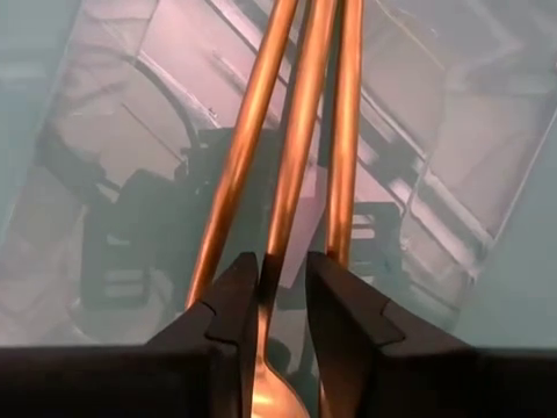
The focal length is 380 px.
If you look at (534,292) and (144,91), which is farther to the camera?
(534,292)

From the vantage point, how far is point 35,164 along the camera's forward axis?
0.112 m

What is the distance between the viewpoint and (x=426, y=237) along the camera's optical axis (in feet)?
0.415

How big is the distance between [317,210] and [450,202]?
4.4 cm

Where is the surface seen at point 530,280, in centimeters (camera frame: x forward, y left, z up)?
(13.4, -8.5, -2.4)

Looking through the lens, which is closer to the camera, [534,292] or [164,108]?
[164,108]

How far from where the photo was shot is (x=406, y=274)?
0.127 meters

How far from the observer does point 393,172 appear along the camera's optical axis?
0.123 meters

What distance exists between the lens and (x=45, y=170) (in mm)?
112

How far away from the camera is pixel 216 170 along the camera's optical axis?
117 mm

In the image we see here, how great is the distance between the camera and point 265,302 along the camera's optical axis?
0.366 ft

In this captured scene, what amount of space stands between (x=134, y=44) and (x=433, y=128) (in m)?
0.096

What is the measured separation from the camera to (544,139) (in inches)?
5.08

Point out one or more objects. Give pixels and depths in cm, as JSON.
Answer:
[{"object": "copper-gold spoon", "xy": [298, 138], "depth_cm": 11.1}]

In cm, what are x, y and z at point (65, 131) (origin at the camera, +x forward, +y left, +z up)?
(11.1, 6.6, 2.4)

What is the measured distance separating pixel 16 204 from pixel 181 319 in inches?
3.28

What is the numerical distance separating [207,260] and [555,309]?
0.391ft
